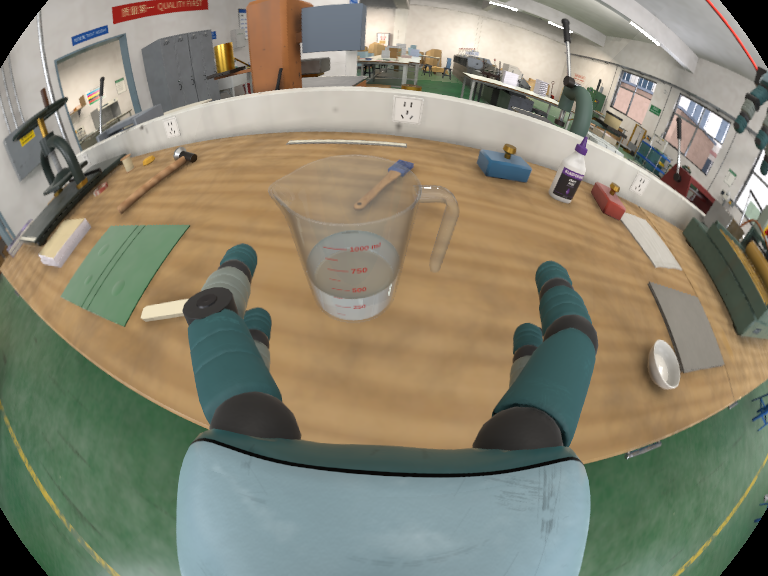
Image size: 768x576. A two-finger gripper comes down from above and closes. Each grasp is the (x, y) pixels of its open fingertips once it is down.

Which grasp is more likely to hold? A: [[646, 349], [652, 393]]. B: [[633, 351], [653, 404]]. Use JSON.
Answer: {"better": "A", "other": "slips"}

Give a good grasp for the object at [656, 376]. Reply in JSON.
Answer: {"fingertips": [[640, 352], [661, 399]]}

